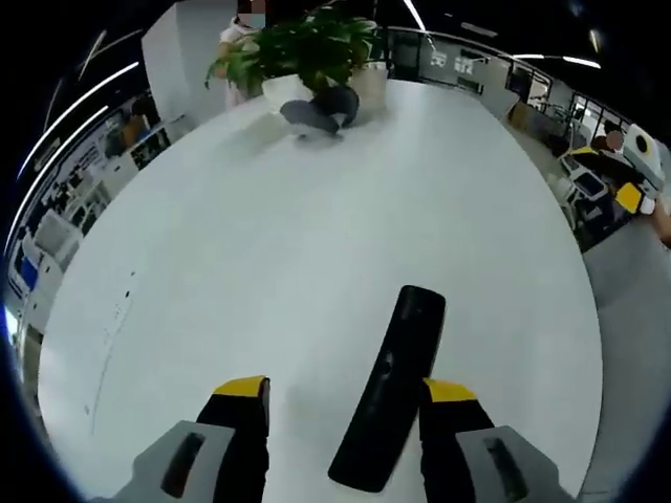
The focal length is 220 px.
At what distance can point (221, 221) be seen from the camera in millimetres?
234

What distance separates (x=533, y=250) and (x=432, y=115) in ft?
1.490

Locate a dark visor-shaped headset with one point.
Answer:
(320, 110)

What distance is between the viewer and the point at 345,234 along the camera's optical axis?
0.210 m

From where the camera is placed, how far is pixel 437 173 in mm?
270

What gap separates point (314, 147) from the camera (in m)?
0.325

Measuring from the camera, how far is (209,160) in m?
0.352

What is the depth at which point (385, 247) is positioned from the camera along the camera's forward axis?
199 mm

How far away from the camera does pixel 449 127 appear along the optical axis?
394mm

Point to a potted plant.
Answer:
(304, 47)

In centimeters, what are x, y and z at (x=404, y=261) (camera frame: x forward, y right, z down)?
(18.9, 5.0, -0.8)

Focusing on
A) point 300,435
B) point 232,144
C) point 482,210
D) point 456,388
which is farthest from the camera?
point 232,144

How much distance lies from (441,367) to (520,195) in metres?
0.295

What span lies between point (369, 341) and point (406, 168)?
9.39 inches

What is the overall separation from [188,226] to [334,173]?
0.211 meters

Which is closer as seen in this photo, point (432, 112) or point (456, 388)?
point (456, 388)

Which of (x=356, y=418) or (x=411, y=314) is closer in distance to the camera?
(x=356, y=418)

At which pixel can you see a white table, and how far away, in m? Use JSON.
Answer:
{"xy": [262, 262], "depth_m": 0.195}

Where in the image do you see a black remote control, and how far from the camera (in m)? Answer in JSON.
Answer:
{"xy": [390, 390], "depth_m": 0.121}

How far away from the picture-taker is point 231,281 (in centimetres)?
18.5

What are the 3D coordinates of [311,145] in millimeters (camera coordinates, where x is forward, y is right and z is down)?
(332, -61, -214)
